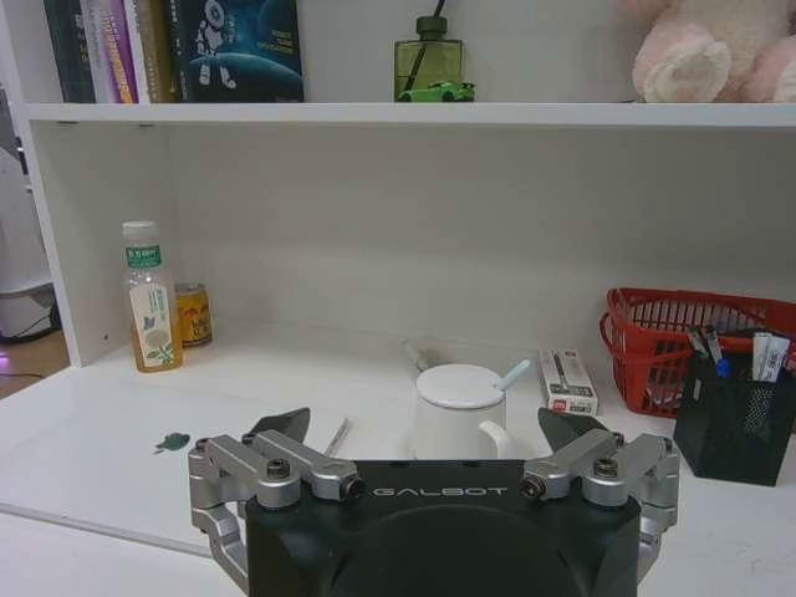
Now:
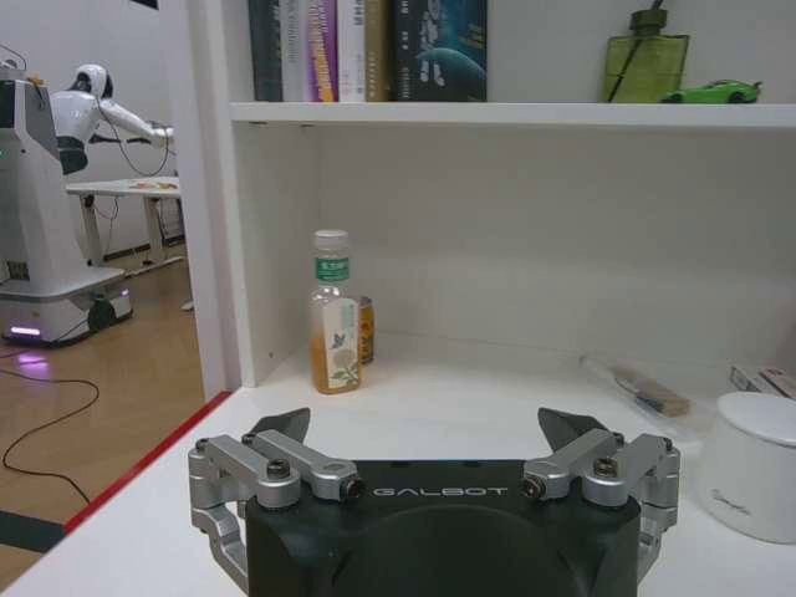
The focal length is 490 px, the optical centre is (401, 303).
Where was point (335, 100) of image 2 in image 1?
[134, 101]
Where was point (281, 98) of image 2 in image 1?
[93, 100]
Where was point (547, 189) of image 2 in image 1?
[368, 183]
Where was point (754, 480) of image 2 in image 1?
[432, 441]
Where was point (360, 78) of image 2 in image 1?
[145, 82]
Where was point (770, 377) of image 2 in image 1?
[564, 358]
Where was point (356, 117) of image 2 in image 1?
[128, 117]
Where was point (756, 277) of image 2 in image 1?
[558, 266]
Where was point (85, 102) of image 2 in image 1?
hidden
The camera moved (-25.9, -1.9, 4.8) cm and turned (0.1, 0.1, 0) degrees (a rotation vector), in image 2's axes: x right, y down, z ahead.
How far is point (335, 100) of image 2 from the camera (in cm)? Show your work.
Match in image 1: (134, 101)
Lens distortion: small
Without the rotation = (134, 101) rotated by (-0.1, -0.1, 0) degrees = (133, 102)
Disparity in x = 133 - 335 = -202 px
Pixels from centre = 133 - 401 = -268 px
Depth = (focal length * move right - pixels from centre * move ahead) / disparity = (490 * (-25.9) - (-268) * 4.8) / (-202) = (-12691 - (-1286.4)) / (-202) = -11404.6 / (-202) = 56.5 cm
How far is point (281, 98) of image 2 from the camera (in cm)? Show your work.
Match in image 1: (93, 100)
Lens distortion: small
Without the rotation = (93, 100) rotated by (-0.1, -0.1, 0) degrees = (92, 101)
Disparity in x = 92 - 281 = -189 px
Pixels from centre = 92 - 401 = -309 px
Depth = (focal length * move right - pixels from centre * move ahead) / disparity = (490 * (-25.9) - (-309) * 4.8) / (-189) = (-12691 - (-1483.2)) / (-189) = -11207.8 / (-189) = 59.3 cm
